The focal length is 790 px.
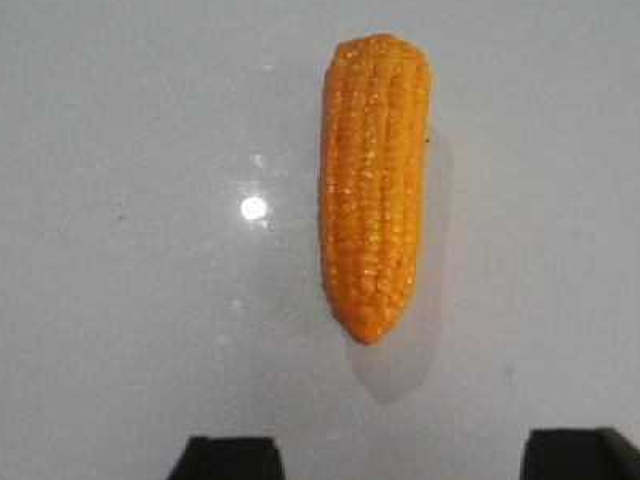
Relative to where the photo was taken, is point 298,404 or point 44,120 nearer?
point 298,404

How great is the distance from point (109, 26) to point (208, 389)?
0.664 feet

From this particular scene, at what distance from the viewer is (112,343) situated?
33.0cm

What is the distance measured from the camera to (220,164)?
36.8 cm

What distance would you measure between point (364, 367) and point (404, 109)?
106mm

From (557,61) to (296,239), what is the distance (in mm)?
155

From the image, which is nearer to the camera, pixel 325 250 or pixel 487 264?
pixel 325 250

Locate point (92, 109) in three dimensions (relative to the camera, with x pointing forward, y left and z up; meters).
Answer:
(0.389, 0.107, 0.061)

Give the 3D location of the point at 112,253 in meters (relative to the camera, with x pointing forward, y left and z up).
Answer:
(0.350, 0.089, -0.006)

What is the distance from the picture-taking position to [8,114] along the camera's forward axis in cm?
39.2

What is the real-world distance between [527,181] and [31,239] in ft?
0.72

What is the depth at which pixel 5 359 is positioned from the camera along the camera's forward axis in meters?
0.33

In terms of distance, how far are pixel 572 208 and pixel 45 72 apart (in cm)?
26.0

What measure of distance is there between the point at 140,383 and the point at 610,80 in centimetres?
25.3

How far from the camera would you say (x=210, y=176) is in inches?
14.38

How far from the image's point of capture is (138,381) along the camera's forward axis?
12.62 inches

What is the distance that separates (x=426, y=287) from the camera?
0.33 meters

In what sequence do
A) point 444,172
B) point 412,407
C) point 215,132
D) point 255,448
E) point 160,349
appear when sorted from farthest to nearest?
point 215,132, point 444,172, point 160,349, point 412,407, point 255,448

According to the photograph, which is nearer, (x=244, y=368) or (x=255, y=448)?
(x=255, y=448)

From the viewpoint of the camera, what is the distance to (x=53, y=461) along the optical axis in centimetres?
30.8

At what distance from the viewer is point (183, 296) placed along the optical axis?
1.105ft

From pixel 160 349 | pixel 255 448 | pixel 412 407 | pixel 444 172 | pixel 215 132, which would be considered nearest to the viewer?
pixel 255 448

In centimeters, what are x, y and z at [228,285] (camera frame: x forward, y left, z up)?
(33.8, 3.9, -1.9)
